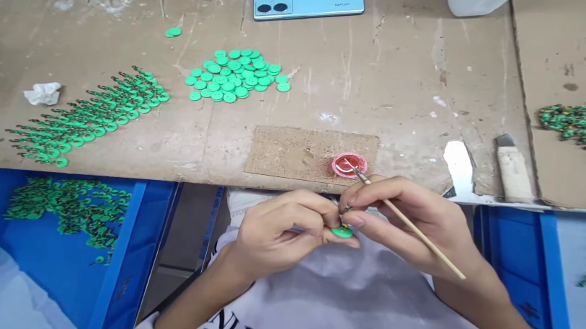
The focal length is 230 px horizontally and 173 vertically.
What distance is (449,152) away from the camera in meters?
0.301

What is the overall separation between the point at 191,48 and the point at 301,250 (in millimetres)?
376

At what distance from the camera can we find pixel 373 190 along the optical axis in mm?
179

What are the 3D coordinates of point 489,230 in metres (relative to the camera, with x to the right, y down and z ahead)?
(0.396, 0.172, 0.518)

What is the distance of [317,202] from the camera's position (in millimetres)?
191

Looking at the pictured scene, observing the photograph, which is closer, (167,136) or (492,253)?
(167,136)

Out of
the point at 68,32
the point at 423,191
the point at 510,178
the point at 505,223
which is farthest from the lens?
the point at 505,223

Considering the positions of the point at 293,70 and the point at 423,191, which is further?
the point at 293,70

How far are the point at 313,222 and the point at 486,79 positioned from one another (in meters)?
0.340

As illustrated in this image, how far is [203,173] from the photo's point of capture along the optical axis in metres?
0.305

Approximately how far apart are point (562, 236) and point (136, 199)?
708mm

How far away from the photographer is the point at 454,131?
0.300m

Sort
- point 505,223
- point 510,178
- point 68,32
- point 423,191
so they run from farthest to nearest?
point 505,223 > point 68,32 > point 510,178 > point 423,191

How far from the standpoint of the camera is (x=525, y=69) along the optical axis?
300mm

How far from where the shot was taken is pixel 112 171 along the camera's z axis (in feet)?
1.004

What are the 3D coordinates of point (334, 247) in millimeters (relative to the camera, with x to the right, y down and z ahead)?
(60, 160, 366)

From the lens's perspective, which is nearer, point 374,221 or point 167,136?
point 374,221

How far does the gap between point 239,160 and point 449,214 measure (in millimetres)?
229

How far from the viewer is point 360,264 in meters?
0.353

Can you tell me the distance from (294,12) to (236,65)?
0.136 meters

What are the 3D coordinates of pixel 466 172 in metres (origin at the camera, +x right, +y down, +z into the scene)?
(0.211, 0.011, 0.299)

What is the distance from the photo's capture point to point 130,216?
410 mm

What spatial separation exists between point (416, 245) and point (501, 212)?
453mm
